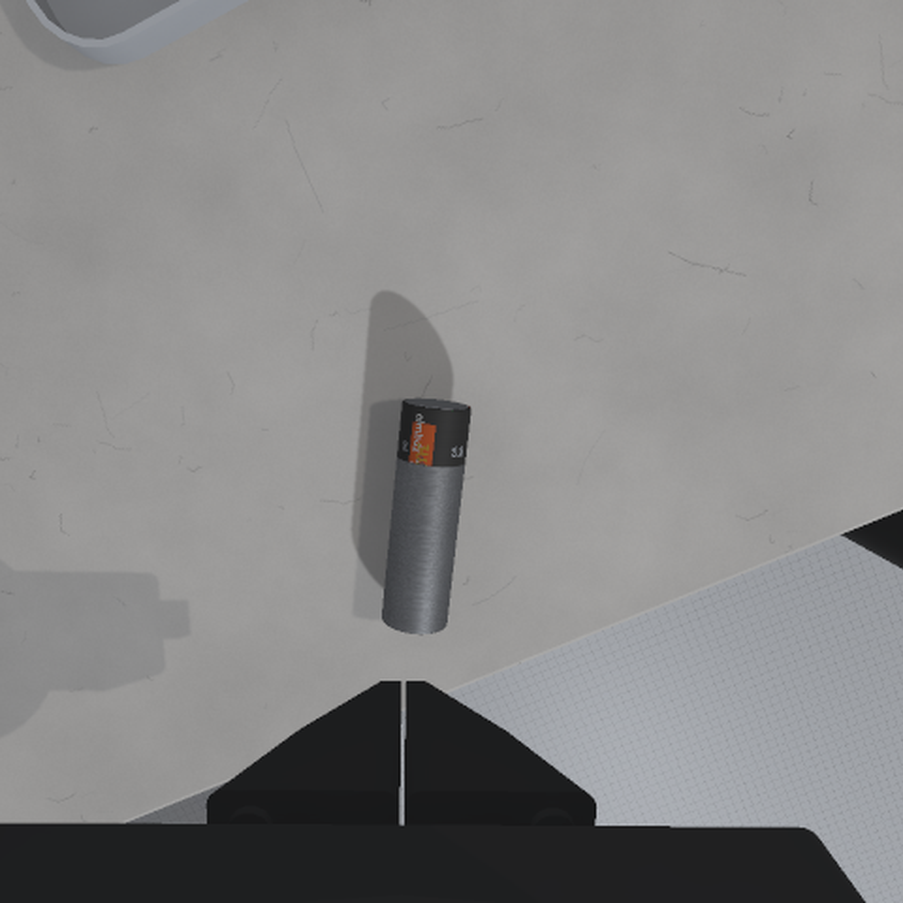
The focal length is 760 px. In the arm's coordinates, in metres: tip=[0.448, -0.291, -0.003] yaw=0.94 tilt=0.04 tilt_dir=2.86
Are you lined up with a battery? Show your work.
Battery: at (426, 514)
Where the gripper would land: (409, 536)
Offset right in the image ≈ 0.005 m
Offset up in the image ≈ 0.006 m
Image right, in the arm's axes = (cos(yaw), sin(yaw)) = (cos(0.94), sin(0.94)) = (0.590, 0.808)
Image up, in the arm's axes = (-sin(yaw), cos(yaw)) = (-0.808, 0.590)
Move = offset right × image right + offset up × image up = 0.005 × (0.590, 0.808) + 0.006 × (-0.808, 0.590) = (-0.002, 0.008) m
Target = tip + move = (0.448, -0.291) + (-0.002, 0.008) = (0.446, -0.283) m
Distance to move = √((-0.002)² + 0.008²) = 0.008 m
Lined up (within 0.02 m)? 0.008 < 0.02, so yes
